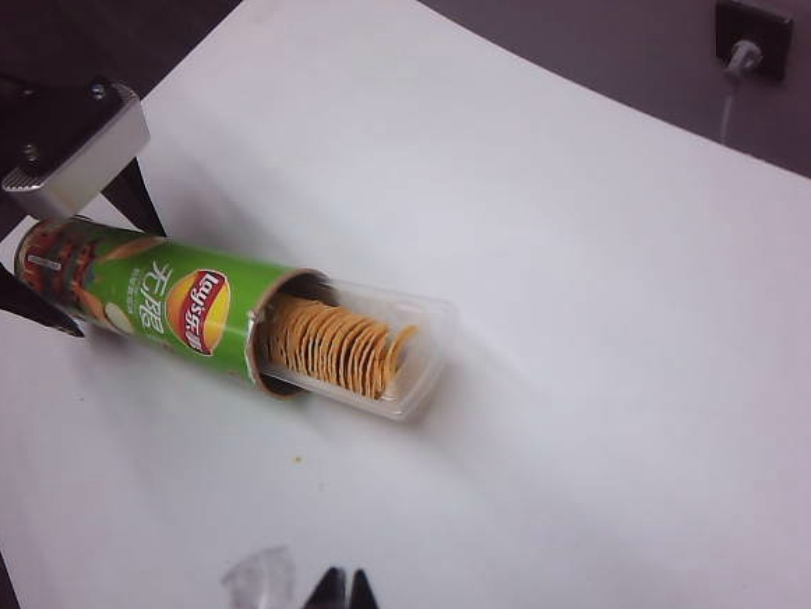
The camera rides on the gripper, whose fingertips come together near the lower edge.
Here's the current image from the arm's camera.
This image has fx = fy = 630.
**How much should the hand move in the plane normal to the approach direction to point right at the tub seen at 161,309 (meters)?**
left: 0.120 m / down: 0.078 m

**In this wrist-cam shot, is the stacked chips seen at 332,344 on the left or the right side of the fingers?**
left

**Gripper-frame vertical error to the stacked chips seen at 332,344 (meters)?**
down: 0.077 m

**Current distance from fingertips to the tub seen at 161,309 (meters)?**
0.262 m

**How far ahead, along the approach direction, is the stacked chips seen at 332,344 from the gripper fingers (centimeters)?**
18.6 cm

